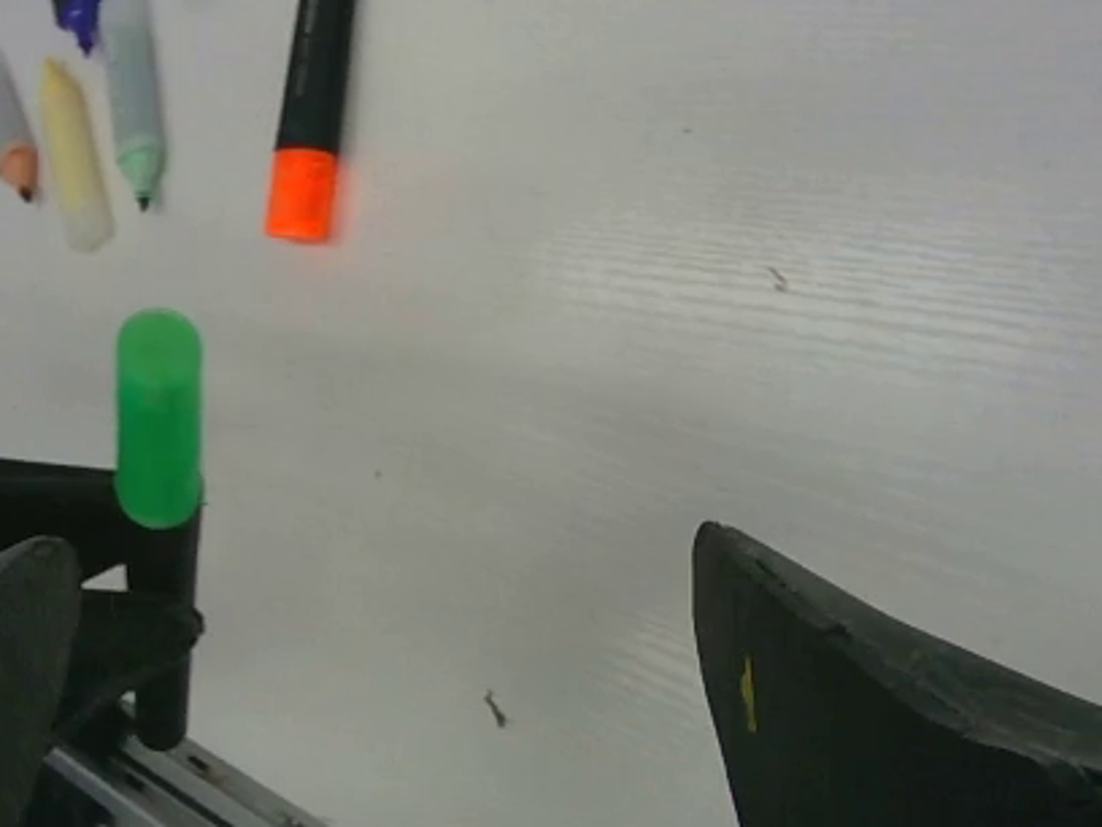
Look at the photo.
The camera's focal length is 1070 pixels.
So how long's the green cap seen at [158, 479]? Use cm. 4.0
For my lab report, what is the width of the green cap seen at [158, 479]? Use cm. 1.4
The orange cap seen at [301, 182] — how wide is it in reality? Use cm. 2.4
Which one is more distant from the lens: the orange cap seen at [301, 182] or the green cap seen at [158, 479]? orange cap
